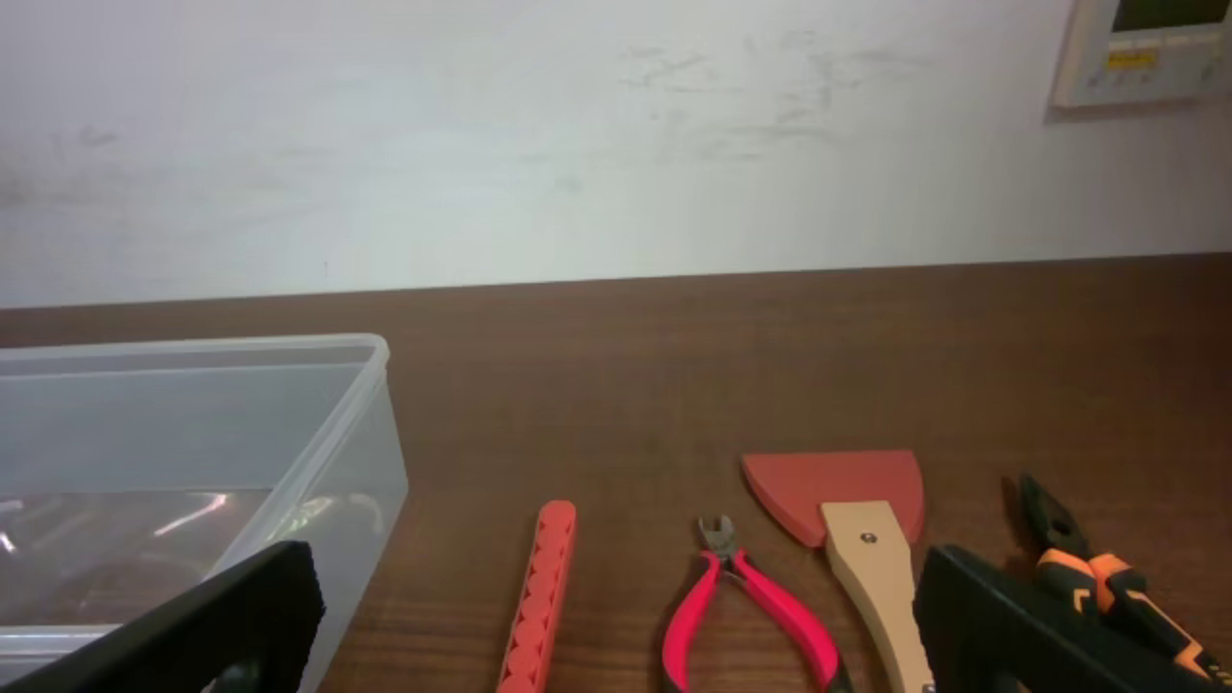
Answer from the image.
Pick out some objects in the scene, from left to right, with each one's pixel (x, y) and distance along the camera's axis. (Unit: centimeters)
- clear plastic bin: [131, 476]; 39.0 cm
- red perforated strip: [528, 655]; 25.9 cm
- red-handled pliers: [724, 555]; 30.5 cm
- black orange pliers: [1103, 588]; 25.7 cm
- white wall thermostat: [1115, 51]; 49.5 cm

